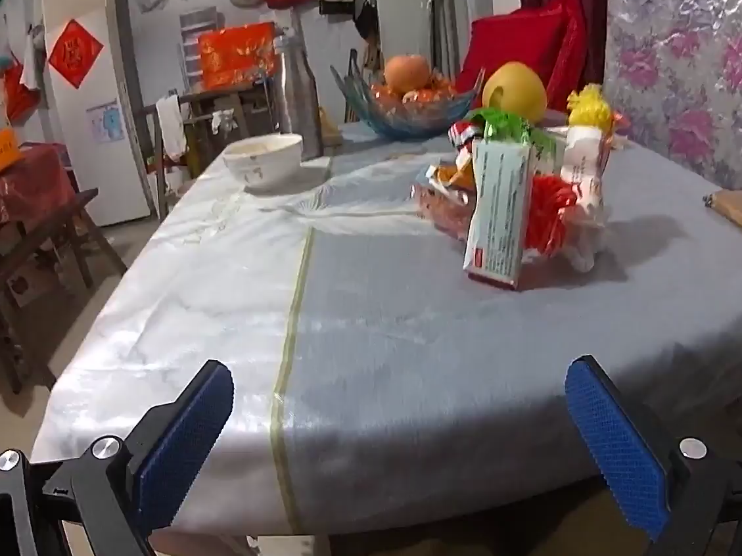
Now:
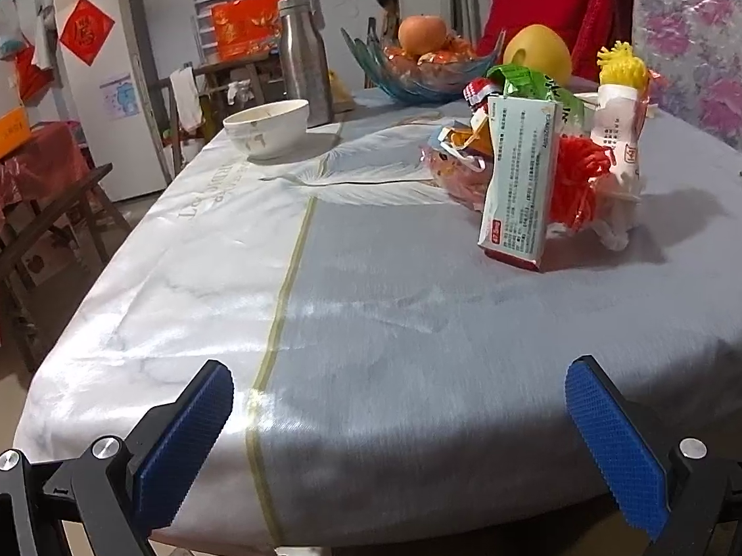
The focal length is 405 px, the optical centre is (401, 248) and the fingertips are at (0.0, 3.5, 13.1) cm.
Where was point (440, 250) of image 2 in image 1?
[430, 274]
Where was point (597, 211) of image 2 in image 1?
[566, 238]
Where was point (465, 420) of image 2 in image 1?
[459, 414]
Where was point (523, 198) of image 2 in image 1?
[502, 228]
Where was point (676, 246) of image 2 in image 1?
[639, 266]
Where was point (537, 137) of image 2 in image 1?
[514, 176]
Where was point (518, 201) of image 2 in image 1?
[497, 231]
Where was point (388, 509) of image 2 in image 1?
[394, 494]
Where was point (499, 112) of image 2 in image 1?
[481, 155]
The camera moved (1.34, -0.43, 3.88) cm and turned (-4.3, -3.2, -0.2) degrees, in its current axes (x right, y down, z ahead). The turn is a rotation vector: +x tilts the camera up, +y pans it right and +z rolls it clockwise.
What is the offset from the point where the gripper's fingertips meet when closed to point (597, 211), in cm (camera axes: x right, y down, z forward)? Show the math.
In image 1: (566, 238)
Lens distortion: too large to triangulate
Estimated depth ≈ 24.9 cm
Right of the camera ≈ 13.1 cm
Down from the camera ≈ -2.5 cm
Offset = (right, down, depth) - fingertips = (13.1, -2.5, 24.9) - (0.0, 3.5, 13.1) = (13.1, -6.0, 11.8) cm
Between the fingers? no
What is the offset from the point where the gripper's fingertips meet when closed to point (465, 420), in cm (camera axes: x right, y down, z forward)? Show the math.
In image 1: (459, 414)
Lens distortion: small
With the camera's turn undone = (459, 414) rotated by (4.3, 3.2, 0.2) degrees = (480, 381)
Disparity in y = 381 - 420 = -39 px
Pixels from centre = 381 - 248 = 133 px
Depth = (focal length · move down - pixels from centre · move ahead) / disparity = (405 · (-0.43) - 133 · 3.88) / (-39) = (-174.15 - 516.04) / (-39) = -690.19 / (-39) = 17.7 cm
Right of the camera ≈ 3.0 cm
Down from the camera ≈ 8.1 cm
Offset = (right, down, depth) - fingertips = (3.0, 8.1, 17.7) - (0.0, 3.5, 13.1) = (3.0, 4.6, 4.6) cm
Between the fingers? no
